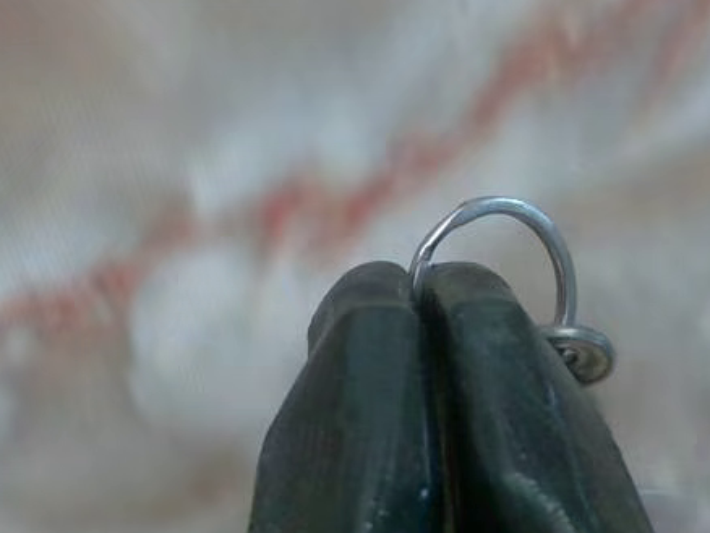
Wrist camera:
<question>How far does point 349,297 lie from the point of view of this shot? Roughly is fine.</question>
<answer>9 cm.</answer>
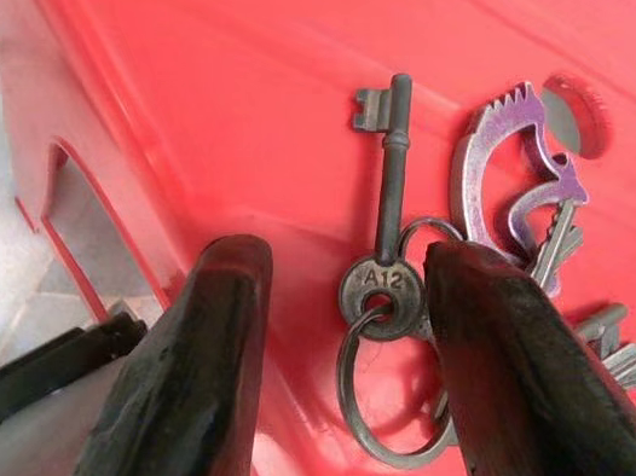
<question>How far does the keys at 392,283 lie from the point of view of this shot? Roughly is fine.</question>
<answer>11 cm.</answer>
